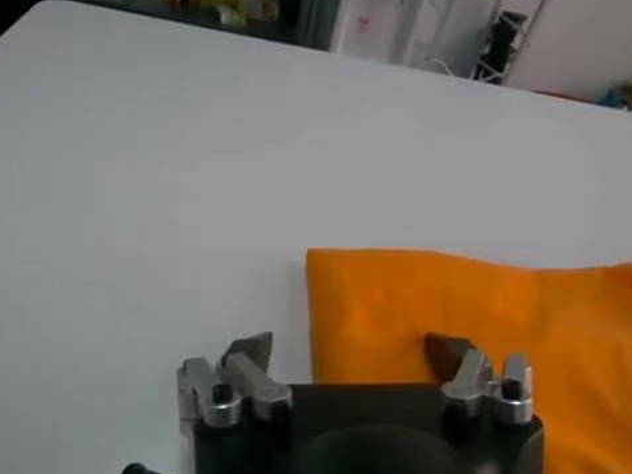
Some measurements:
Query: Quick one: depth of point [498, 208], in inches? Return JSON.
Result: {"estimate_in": 15.0}
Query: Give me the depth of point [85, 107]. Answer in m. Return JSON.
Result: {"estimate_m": 0.353}
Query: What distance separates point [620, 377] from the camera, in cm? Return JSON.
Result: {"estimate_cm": 25.2}
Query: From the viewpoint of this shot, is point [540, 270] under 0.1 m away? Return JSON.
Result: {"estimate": false}
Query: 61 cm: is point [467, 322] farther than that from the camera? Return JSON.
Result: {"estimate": false}
